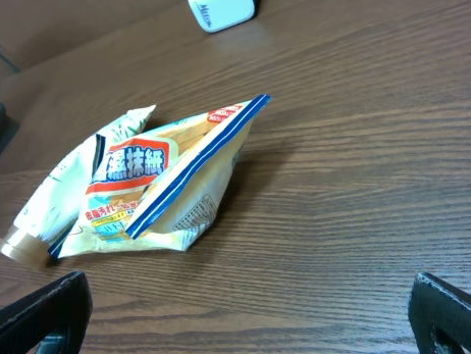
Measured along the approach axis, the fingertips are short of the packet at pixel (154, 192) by 4.8 in.
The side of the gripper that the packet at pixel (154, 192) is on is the left.
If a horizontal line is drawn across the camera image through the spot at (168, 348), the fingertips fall above it.
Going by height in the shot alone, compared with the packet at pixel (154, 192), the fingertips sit lower.
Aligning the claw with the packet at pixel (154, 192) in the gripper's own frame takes 2.5 in left and 1.4 in down.
